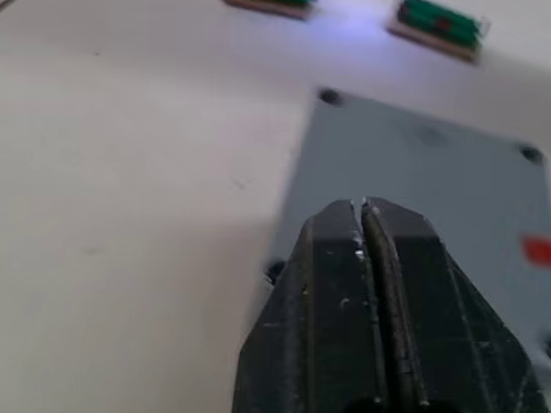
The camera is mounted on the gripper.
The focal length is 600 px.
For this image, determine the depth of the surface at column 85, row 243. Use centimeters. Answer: around 19.1 centimeters
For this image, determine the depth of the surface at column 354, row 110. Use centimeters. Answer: around 17.4 centimeters
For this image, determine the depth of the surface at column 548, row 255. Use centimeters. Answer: around 14.8 centimeters
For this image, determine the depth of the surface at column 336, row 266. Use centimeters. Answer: around 7.1 centimeters
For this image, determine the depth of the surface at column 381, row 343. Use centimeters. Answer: around 6.6 centimeters
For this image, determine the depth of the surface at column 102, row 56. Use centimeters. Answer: around 25.4 centimeters
